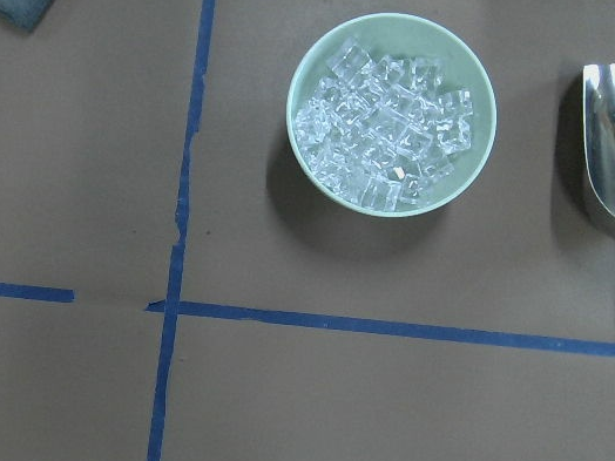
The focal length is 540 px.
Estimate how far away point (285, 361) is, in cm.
39.4
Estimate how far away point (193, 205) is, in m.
0.403
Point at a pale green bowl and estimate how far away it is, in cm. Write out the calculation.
Pixel: (292, 107)
Endpoints: (286, 115), (495, 115)
Span in pixels = 495 - 286 = 209 px
Real span ~ 13.5 cm
Depth = focal length * real span / span in pixels = 540 * 13.5 / 209 = 34.9 cm
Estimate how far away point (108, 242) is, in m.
0.401
